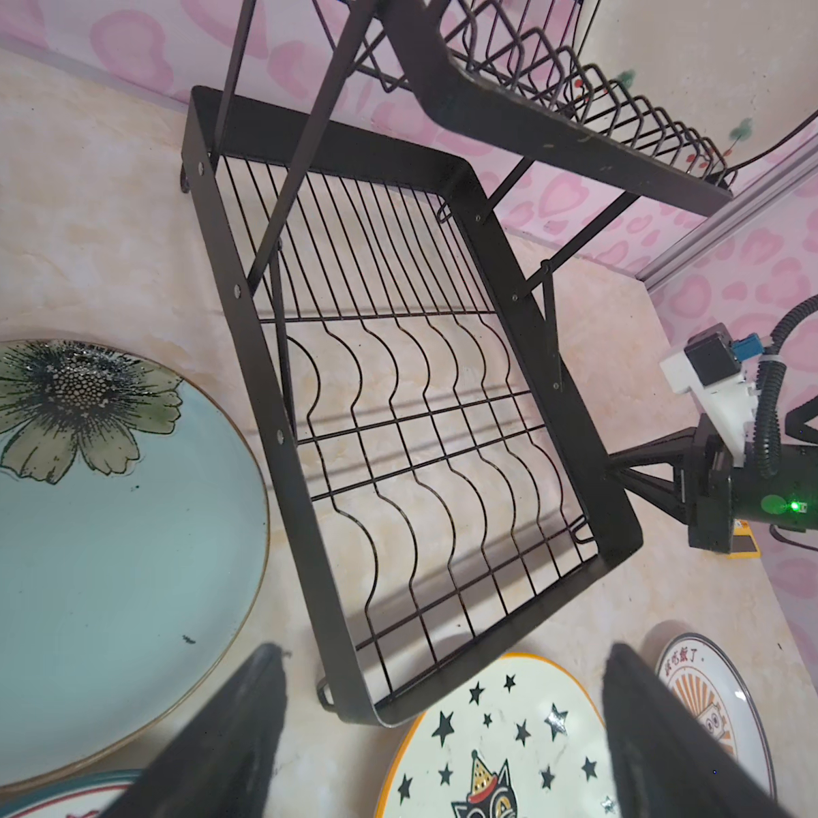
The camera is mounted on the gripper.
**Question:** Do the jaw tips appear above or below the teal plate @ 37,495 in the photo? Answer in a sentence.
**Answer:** The jaw tips appear below the teal plate @ 37,495 in the photo.

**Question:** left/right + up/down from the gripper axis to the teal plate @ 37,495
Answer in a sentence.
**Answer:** It's 21.0 cm left and 5.8 cm down.

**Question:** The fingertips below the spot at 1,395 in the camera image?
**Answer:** Yes.

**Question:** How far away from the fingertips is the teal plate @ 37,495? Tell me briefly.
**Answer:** Something like 25.8 cm.

